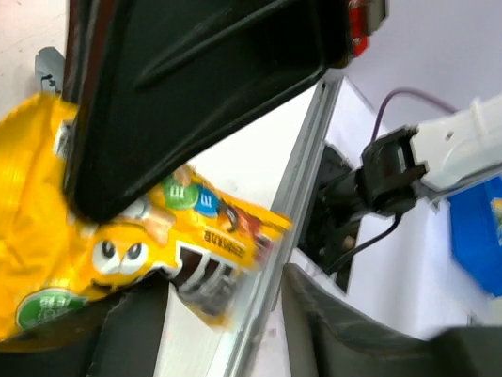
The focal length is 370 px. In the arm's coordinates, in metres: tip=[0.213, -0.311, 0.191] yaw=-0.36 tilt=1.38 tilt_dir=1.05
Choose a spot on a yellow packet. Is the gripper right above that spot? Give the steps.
Yellow packet: at (24, 263)
Going straight down, the gripper lands at: (223, 270)
Error right in the image: about -0.072 m
Error up in the image: about -0.019 m
Image right, in the arm's axes = (cos(yaw), sin(yaw)) = (cos(-0.36), sin(-0.36)) = (0.936, -0.352)
Image up, in the arm's axes = (-sin(yaw), cos(yaw)) = (0.352, 0.936)
Move = error right * image right + error up * image up = -0.072 * (0.936, -0.352) + (-0.019) * (0.352, 0.936) = (-0.074, 0.008) m
New position = tip + move = (0.213, -0.311) + (-0.074, 0.008) = (0.139, -0.303) m
Length of the move = sqrt((-0.074)^2 + 0.008^2) = 0.074 m
Lined up (within 0.02 m)? 0.074 >= 0.02, so no
